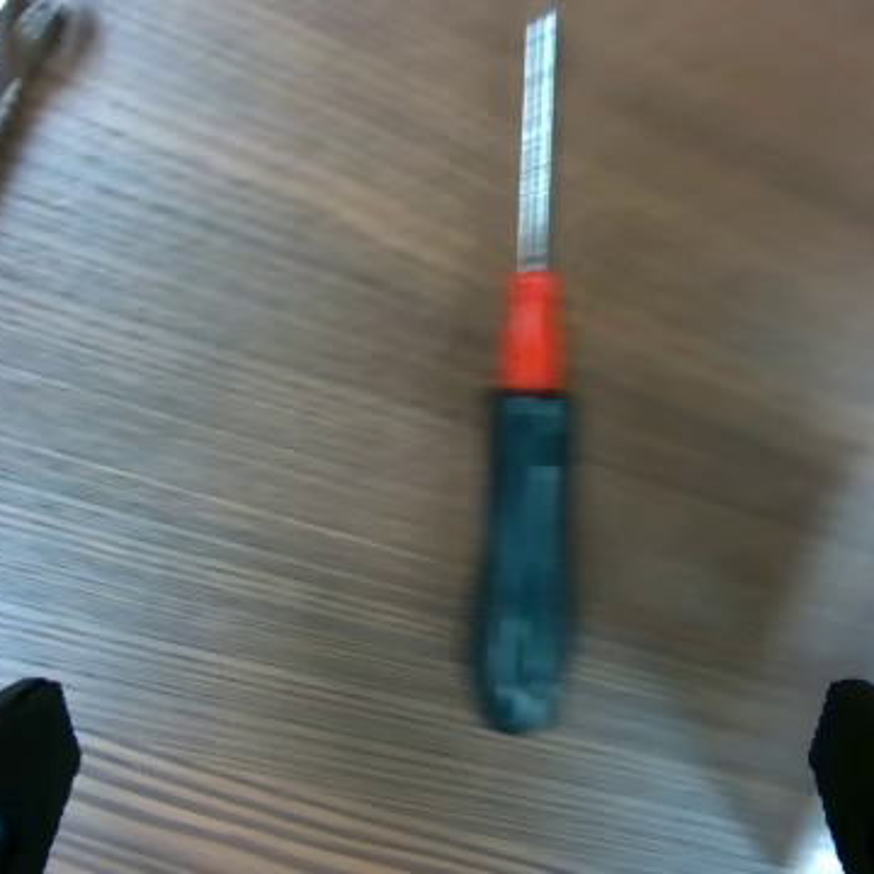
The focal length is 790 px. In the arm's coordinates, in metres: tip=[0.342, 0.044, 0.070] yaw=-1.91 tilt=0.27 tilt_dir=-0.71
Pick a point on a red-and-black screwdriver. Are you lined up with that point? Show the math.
Red-and-black screwdriver: pixel (523, 620)
Spot straight below the gripper: (410, 518)
Gap right in the picture ≈ 0.022 m
Gap up in the picture ≈ -0.019 m
Picture right, in the arm's axes = (cos(yaw), sin(yaw)) = (cos(-1.91), sin(-1.91)) = (-0.333, -0.943)
Picture up, in the arm's axes = (-sin(yaw), cos(yaw)) = (0.943, -0.333)
Move = gap right · picture right + gap up · picture up = 0.022 · (-0.333, -0.943) + (-0.019) · (0.943, -0.333) = (-0.025, -0.014) m
Goal = tip + move = (0.342, 0.044) + (-0.025, -0.014) = (0.317, 0.030) m
Length of the move = √((-0.025)² + (-0.014)²) = 0.029 m
Lined up (within 0.02 m)? 0.029 ≥ 0.02, so no
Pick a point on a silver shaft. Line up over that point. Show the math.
Silver shaft: pixel (537, 125)
Spot straight below the gripper: (410, 518)
Gap right in the picture ≈ 0.025 m
Gap up in the picture ≈ 0.082 m
Picture right, in the arm's axes = (cos(yaw), sin(yaw)) = (cos(-1.91), sin(-1.91)) = (-0.333, -0.943)
Picture up, in the arm's axes = (-sin(yaw), cos(yaw)) = (0.943, -0.333)
Move = gap right · picture right + gap up · picture up = 0.025 · (-0.333, -0.943) + 0.082 · (0.943, -0.333) = (0.069, -0.051) m
Goal = tip + move = (0.342, 0.044) + (0.069, -0.051) = (0.411, -0.007) m
Length of the move = √(0.069² + (-0.051)²) = 0.086 m
Lined up already (within 0.02 m)? 0.086 ≥ 0.02, so no
